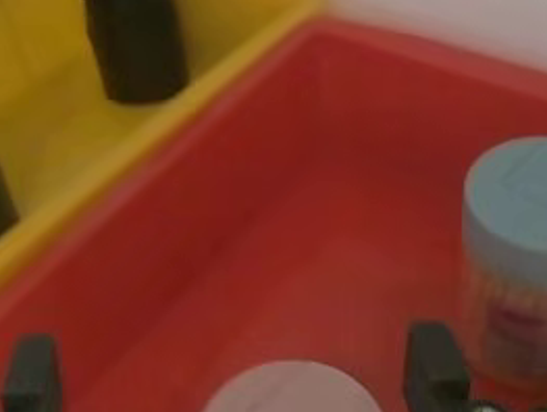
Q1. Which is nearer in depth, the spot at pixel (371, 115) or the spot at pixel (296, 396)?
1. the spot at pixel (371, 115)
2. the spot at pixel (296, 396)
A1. 2

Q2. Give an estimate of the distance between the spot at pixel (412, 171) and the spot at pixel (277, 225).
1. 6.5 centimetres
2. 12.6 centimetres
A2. 1

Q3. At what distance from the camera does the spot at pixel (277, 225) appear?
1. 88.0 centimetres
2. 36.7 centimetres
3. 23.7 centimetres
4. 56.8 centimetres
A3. 2

